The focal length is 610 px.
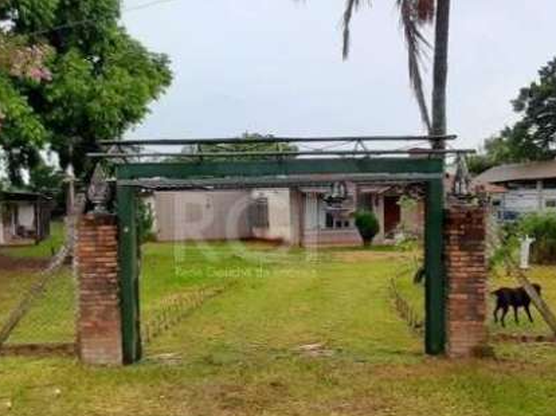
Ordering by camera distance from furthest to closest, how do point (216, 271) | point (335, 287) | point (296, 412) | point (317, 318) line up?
point (216, 271) > point (335, 287) > point (317, 318) > point (296, 412)

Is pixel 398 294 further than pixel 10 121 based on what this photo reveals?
No

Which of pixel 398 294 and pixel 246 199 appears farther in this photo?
pixel 246 199

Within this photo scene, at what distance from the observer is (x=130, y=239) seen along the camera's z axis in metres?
5.94

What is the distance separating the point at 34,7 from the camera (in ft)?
47.3

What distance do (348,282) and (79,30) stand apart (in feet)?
31.8

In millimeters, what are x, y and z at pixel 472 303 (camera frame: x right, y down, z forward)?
(1850, 922, 5912)

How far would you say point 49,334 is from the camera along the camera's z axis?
7630 millimetres

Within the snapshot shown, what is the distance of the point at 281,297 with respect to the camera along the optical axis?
35.2 feet

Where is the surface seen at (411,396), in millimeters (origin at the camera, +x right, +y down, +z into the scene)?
(1075, 1523, 4927)

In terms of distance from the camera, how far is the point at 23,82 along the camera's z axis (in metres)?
14.7

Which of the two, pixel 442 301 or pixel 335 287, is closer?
pixel 442 301

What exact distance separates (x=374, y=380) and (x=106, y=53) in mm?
13374

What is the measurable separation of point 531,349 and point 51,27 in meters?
13.5

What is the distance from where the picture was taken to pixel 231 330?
7830mm

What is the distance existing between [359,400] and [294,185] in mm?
2231

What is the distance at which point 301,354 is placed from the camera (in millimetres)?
6382

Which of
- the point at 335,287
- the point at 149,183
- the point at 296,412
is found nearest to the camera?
the point at 296,412

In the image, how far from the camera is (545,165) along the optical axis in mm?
36168

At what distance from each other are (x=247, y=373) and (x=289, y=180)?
1.88 meters

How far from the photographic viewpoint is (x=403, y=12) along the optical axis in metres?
12.6

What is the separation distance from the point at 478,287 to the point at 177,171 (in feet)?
10.1

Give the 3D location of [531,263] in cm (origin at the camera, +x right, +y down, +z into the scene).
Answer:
(631, 141, 1558)
